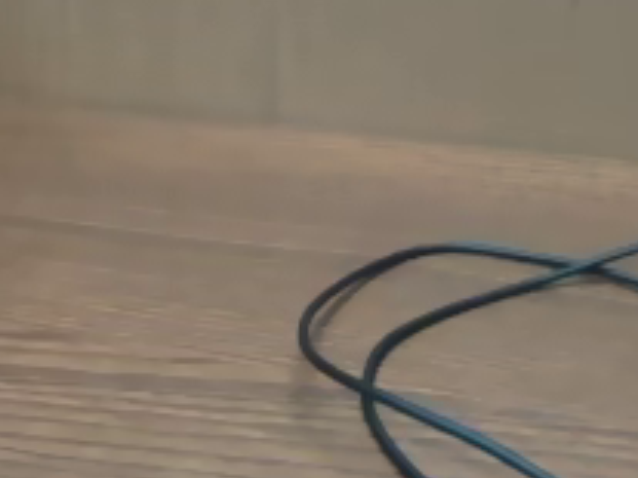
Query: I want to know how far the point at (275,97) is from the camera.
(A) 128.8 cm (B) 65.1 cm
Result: (B) 65.1 cm
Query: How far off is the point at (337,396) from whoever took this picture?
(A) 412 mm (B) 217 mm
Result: (A) 412 mm
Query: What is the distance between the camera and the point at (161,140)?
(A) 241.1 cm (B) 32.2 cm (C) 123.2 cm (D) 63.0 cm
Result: (D) 63.0 cm
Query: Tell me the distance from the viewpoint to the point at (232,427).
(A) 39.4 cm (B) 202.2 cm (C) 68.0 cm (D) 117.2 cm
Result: (A) 39.4 cm
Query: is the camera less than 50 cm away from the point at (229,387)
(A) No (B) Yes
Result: (B) Yes
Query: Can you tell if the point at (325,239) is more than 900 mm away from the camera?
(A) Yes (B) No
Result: (B) No
